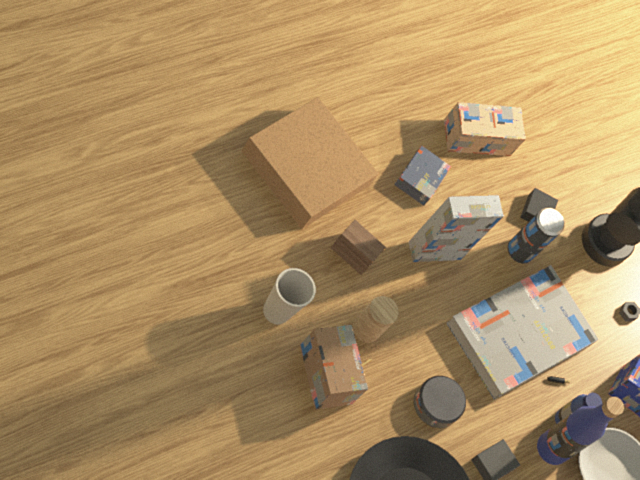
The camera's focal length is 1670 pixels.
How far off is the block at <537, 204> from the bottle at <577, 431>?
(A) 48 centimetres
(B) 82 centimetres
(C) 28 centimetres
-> A
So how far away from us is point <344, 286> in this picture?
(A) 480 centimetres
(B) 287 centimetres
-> B
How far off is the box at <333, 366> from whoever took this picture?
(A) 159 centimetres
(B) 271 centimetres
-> B
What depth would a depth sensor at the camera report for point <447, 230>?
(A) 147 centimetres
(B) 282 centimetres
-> B
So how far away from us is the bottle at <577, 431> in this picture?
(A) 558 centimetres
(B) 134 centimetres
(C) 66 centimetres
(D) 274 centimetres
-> D
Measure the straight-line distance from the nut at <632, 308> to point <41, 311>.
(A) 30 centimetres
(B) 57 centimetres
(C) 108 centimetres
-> C
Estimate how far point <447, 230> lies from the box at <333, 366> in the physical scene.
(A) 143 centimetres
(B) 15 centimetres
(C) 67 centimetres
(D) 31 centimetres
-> D
